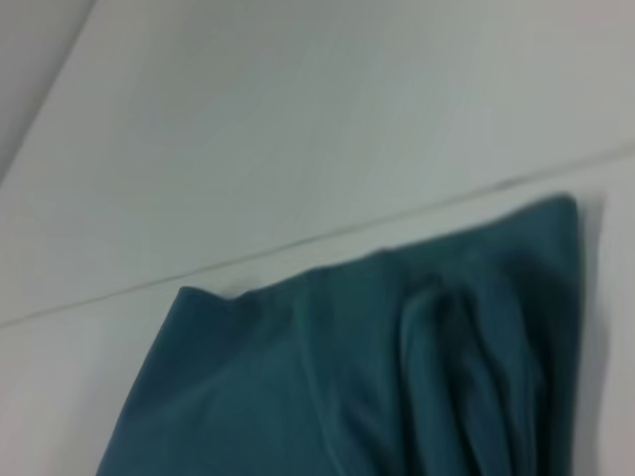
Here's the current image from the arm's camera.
The spot at 64,337 closer than 100 cm to the lens? True or false? True
how far away is the spot at 531,104 from the camera in this shot About 43.8 cm
What is the true 3D distance from the spot at 408,188 to the spot at 19,299? About 44.0 cm
I'd like to know the distance between the spot at 531,104 and the spot at 597,351. About 16.1 cm
